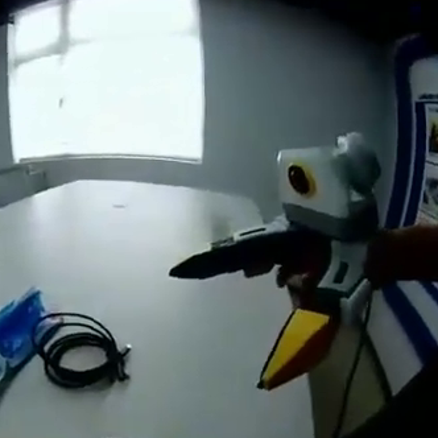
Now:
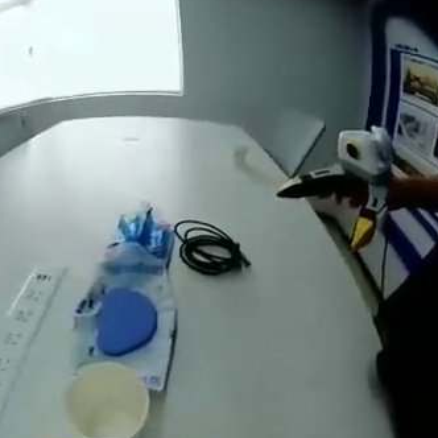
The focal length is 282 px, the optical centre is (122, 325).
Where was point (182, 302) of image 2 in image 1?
[4, 415]
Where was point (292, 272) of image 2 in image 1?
[179, 399]
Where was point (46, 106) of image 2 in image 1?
[68, 162]
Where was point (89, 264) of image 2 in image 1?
out of view
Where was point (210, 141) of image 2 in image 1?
[197, 214]
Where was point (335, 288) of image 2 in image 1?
[247, 430]
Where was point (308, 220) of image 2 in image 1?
[259, 318]
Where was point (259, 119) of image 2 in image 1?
[275, 193]
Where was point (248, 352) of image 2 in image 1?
out of view
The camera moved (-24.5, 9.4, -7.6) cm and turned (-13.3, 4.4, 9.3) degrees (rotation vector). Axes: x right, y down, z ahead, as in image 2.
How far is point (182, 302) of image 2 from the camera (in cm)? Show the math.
Same point in image 1: (4, 415)
Lens distortion: too large to triangulate
Depth by eye: about 40.0 cm
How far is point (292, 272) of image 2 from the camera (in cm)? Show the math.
Same point in image 1: (179, 399)
Lens distortion: too large to triangulate
Depth by eye: about 41.9 cm
